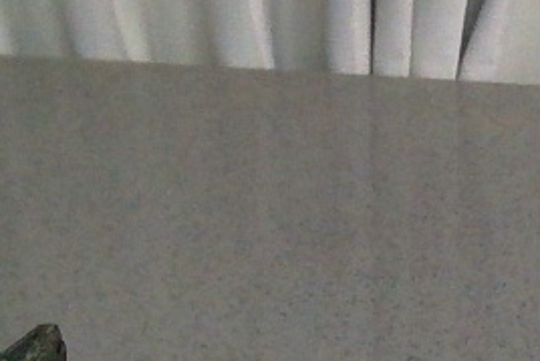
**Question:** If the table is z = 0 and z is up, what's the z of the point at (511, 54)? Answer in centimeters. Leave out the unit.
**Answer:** 2.5

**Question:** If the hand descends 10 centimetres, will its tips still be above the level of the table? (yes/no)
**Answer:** Yes.

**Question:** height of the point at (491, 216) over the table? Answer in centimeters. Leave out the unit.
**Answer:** 0.0

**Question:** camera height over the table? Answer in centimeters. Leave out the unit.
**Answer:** 29.5

